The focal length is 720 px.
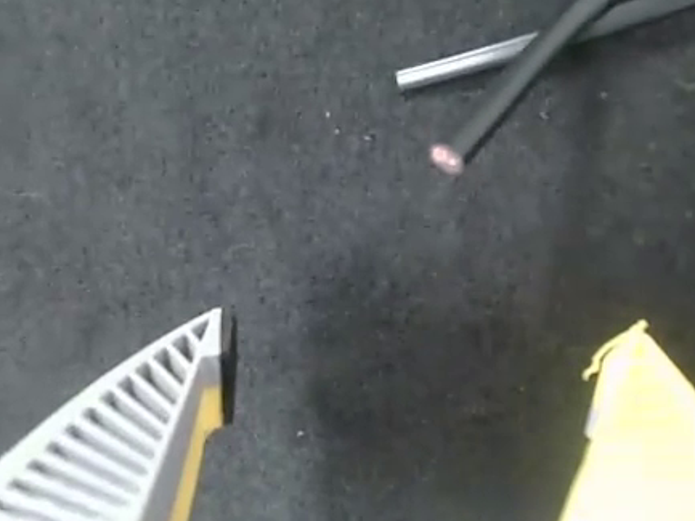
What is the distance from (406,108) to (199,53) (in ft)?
0.161

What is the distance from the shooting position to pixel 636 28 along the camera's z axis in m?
0.142

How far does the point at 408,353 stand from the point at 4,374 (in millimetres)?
92

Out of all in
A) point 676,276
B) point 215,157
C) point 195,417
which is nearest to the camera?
point 195,417

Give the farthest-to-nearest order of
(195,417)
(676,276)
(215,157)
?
(215,157) > (676,276) > (195,417)

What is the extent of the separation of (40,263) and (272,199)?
5.7 centimetres

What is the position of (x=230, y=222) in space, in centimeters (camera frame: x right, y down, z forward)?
(-2.5, -0.8, 15.4)

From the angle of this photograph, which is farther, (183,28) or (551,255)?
(183,28)

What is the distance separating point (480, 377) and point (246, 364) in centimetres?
4.7

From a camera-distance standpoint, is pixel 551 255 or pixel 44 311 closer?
pixel 551 255

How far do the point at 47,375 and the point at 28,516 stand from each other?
82 mm

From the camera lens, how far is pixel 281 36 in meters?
0.156

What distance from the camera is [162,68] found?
161 mm

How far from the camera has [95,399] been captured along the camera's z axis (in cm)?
10.1

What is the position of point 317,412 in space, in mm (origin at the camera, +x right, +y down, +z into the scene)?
(-6, 30, 145)

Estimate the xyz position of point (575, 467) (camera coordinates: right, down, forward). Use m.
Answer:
(0.040, 0.037, 0.135)

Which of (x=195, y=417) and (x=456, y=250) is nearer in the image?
(x=195, y=417)

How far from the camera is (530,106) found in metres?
0.144

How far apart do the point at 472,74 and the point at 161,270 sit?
7.7 cm

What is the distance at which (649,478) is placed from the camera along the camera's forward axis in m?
0.096

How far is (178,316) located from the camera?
0.154 meters

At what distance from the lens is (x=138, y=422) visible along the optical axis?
0.101m

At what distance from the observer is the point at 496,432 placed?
0.454ft
